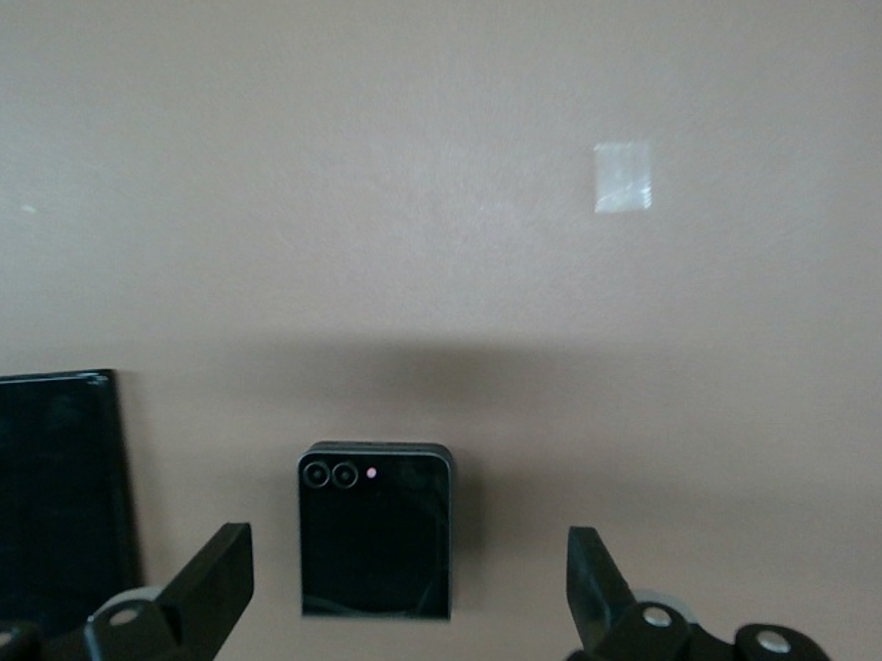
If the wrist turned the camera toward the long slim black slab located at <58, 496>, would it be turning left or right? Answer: left
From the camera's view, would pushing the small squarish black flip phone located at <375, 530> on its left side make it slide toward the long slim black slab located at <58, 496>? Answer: no
